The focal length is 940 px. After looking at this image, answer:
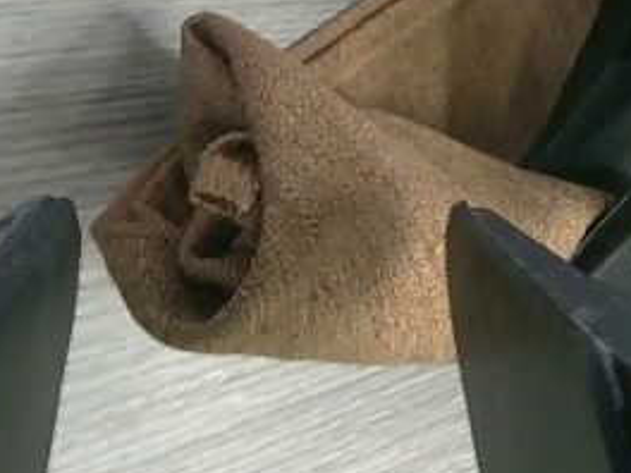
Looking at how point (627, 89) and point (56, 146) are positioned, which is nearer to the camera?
point (56, 146)

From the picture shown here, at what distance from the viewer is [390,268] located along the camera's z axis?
6.51 inches

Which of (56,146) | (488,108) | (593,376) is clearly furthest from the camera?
(488,108)

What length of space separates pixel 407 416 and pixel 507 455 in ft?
0.455

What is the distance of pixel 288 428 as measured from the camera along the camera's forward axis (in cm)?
23.1

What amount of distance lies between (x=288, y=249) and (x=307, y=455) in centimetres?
9.3

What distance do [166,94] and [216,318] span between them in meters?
0.054

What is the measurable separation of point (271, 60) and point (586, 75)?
0.094 meters

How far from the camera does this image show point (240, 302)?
0.158 m

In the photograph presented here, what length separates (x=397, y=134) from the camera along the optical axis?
0.639ft

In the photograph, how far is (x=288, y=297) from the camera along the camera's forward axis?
160mm

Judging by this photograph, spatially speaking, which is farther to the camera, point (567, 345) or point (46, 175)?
point (46, 175)

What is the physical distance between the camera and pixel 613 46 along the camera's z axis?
22.1 cm

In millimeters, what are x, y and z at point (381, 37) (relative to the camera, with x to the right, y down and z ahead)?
(16, -47, 220)

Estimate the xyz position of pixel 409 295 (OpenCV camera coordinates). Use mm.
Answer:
(17, 10, 169)

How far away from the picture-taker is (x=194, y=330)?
162 millimetres

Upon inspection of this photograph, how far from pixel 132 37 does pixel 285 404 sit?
96mm

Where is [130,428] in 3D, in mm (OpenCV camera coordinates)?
(-39, 40, 204)

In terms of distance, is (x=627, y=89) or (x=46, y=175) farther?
(x=627, y=89)

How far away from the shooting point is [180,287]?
16.8 centimetres

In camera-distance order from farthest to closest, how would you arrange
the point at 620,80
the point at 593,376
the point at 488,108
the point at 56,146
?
the point at 488,108 → the point at 620,80 → the point at 56,146 → the point at 593,376

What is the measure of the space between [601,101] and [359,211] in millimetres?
91

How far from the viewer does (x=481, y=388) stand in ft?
0.432
